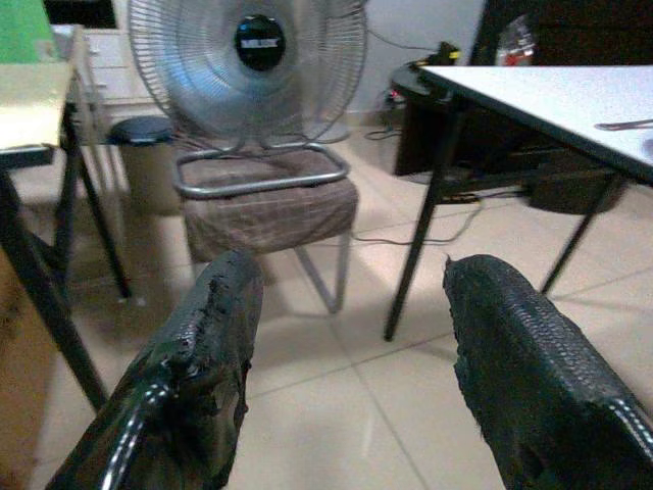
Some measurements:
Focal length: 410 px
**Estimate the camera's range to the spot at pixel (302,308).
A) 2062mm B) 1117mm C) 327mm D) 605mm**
B

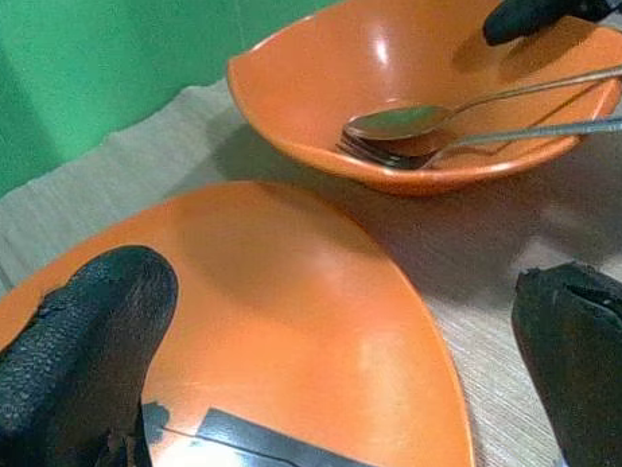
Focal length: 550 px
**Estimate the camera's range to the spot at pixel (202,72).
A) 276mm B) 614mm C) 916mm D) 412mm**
D

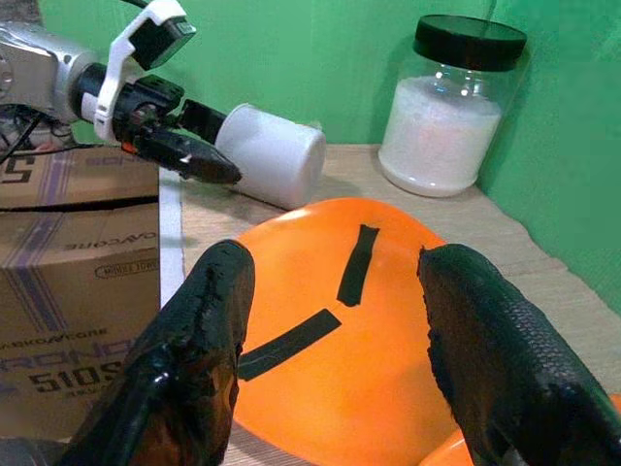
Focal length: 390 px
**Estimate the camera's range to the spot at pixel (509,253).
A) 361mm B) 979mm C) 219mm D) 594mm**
A

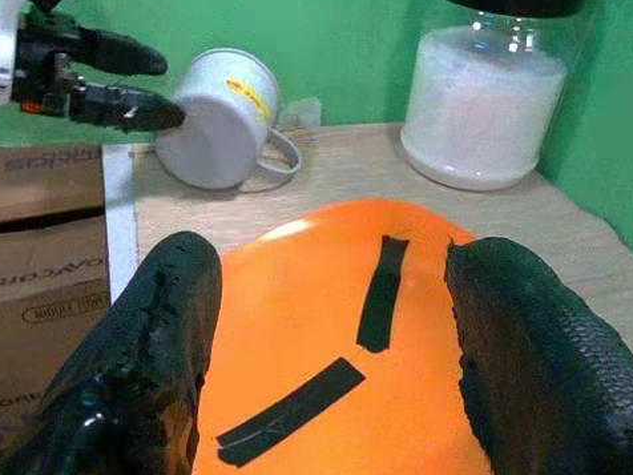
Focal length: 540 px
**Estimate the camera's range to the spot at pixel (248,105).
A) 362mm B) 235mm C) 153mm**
A

